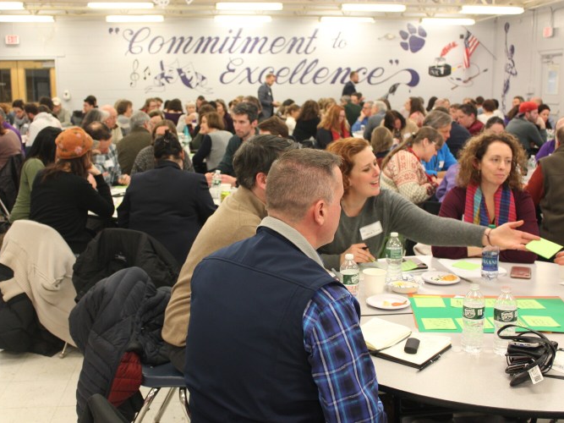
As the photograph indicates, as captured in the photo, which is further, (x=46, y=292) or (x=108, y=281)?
(x=46, y=292)

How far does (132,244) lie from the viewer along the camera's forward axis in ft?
10.3

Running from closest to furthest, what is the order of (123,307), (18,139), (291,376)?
(291,376)
(123,307)
(18,139)

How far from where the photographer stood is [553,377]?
1966 mm

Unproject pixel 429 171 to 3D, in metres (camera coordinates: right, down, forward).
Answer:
(1.41, -0.38, 5.98)

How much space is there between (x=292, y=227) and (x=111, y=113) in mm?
6892

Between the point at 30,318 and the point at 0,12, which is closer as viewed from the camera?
the point at 30,318

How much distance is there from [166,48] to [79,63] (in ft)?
7.00

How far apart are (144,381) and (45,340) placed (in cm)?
188

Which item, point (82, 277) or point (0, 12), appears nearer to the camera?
point (82, 277)

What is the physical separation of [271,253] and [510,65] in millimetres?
14798

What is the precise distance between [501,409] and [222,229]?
117 centimetres

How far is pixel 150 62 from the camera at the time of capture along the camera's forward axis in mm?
15213

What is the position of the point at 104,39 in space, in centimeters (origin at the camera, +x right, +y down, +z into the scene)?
(-429, -415, 1508)

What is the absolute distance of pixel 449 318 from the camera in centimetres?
244

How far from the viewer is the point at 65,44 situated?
15.0 metres

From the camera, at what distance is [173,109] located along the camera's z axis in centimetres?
1098

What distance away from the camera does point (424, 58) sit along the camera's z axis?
15740 mm

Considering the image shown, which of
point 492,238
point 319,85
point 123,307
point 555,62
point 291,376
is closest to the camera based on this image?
point 291,376

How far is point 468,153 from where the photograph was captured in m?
3.57

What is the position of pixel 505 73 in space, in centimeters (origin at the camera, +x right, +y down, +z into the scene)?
(544, -337, 1521)

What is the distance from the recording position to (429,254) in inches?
161

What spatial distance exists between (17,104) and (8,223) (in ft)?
27.3
